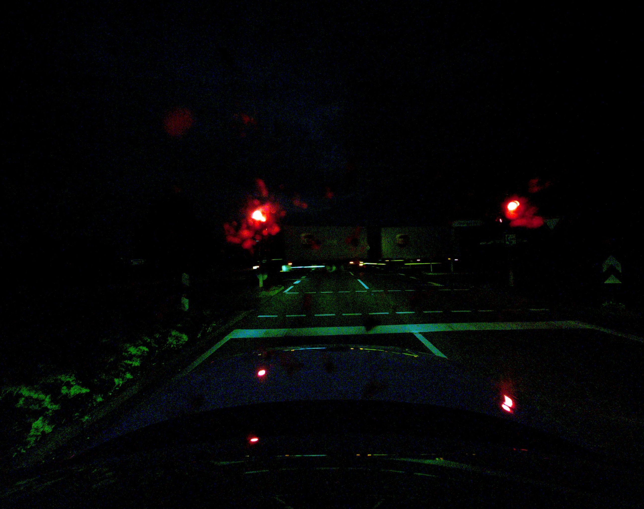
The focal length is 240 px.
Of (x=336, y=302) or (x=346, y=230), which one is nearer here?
(x=336, y=302)

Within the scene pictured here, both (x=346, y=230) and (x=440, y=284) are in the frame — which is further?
(x=346, y=230)

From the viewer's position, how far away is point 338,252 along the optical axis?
20752 millimetres

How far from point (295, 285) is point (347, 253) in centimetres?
927

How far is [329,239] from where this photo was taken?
2052cm

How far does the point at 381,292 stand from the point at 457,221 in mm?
11504

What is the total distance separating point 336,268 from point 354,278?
5726 mm

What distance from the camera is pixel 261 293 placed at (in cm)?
933

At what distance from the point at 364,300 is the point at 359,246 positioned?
1377cm

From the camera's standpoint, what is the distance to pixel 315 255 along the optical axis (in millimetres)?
20128

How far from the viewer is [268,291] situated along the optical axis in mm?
9714

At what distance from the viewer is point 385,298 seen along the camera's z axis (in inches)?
322

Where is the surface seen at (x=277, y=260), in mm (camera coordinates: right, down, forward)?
(-3893, 565, 19231)

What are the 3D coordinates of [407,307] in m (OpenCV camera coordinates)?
(2.25, 1.49, 6.70)

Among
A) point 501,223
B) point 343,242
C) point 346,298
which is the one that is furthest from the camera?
point 343,242

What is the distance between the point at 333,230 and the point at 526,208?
515 inches

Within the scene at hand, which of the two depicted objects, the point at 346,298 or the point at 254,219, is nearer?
the point at 346,298

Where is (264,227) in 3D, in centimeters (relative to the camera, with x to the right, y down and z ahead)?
(-275, -114, 1077)

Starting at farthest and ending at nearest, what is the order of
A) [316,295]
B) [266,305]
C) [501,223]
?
[501,223]
[316,295]
[266,305]

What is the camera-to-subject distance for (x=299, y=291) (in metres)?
10.4

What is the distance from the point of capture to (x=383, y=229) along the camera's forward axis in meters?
21.9

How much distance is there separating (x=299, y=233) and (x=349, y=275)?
5512mm

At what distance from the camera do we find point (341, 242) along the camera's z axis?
2083 cm
